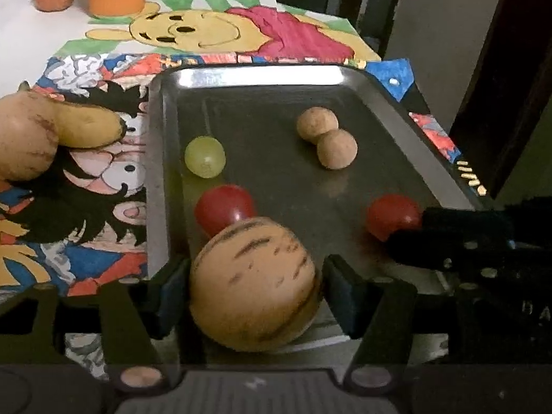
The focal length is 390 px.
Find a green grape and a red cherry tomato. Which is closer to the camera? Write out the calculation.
Green grape: at (204, 153), depth ≈ 23.5 cm
Red cherry tomato: at (221, 206), depth ≈ 19.3 cm
Comparison: 19.3 < 23.5
Closer to the camera: red cherry tomato
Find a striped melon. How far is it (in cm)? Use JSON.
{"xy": [256, 294], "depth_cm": 11.9}
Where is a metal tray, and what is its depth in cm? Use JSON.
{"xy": [251, 105], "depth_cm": 31.9}
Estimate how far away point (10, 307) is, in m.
0.076
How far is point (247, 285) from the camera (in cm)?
12.0
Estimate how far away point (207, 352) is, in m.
0.153
